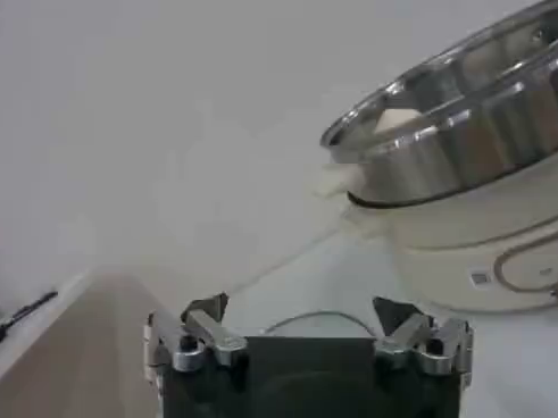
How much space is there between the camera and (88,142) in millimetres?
688

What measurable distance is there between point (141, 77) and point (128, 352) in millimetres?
554

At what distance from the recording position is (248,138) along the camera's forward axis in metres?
0.70

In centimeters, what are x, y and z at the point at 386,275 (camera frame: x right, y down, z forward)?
(15.5, 9.5, 53.5)

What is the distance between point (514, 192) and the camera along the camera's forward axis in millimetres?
293

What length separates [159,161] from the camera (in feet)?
2.30

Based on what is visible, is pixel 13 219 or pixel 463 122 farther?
pixel 13 219

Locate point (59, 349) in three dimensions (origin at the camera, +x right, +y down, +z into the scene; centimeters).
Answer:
(-45.5, 29.1, 78.2)

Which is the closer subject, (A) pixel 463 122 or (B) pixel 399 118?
(A) pixel 463 122

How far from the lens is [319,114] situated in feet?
2.28

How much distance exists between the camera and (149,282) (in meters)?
0.76

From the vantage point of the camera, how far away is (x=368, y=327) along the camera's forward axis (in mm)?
461

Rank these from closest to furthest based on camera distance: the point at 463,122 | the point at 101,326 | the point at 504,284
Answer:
the point at 463,122
the point at 504,284
the point at 101,326

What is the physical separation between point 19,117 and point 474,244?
2.457ft

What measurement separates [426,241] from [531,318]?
118mm

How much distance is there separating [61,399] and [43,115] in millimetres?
595

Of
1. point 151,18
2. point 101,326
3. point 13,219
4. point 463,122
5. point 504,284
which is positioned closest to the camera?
point 463,122

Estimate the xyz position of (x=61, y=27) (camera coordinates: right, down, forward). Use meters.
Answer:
(-0.368, -0.308, 0.639)

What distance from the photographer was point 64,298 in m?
0.61

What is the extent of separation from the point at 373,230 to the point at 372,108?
0.21 m

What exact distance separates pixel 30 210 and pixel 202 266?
34.1cm

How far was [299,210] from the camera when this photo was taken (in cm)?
73.8

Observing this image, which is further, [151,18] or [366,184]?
[151,18]
